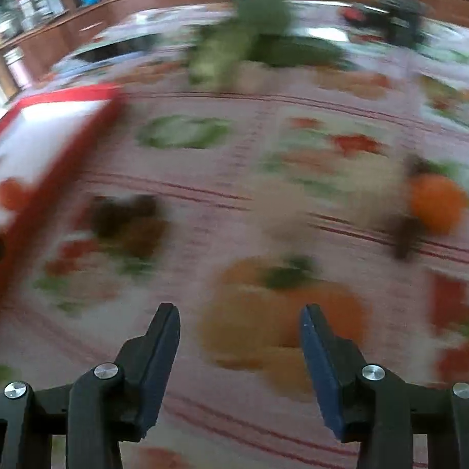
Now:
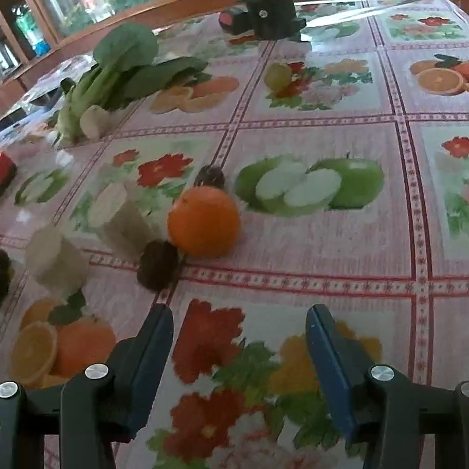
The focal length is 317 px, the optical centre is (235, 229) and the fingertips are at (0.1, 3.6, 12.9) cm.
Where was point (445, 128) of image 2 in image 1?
out of view
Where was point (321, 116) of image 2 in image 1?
out of view
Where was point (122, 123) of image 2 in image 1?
[283, 88]
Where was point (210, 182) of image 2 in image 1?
[428, 172]
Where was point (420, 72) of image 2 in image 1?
out of view
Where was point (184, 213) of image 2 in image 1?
[434, 196]
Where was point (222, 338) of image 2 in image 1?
[459, 302]
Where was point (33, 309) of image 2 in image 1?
[230, 270]
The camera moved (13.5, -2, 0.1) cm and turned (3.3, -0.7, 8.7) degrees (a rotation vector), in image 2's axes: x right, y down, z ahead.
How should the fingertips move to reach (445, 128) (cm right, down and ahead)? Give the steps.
Same point in image 1: out of view, so can't triangulate
Depth by eye ≈ 16.2 cm
Right of the camera ≈ 13.3 cm
Down from the camera ≈ -6.4 cm
From the fingertips = (right, down, depth) - fingertips = (13.3, -6.4, 16.2) - (0.1, 3.6, 12.9) = (13.2, -10.0, 3.3) cm
If I closed now, would that point be between the fingertips? no
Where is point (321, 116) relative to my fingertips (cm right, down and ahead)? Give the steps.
Same point in image 1: out of view, so can't triangulate
Depth by eye ≈ 20.7 cm
Right of the camera ≈ 6.1 cm
Down from the camera ≈ -7.9 cm
From the fingertips = (right, down, depth) - fingertips = (6.1, -7.9, 20.7) - (0.1, 3.6, 12.9) = (6.0, -11.5, 7.8) cm
If I closed now, would that point be between the fingertips? no
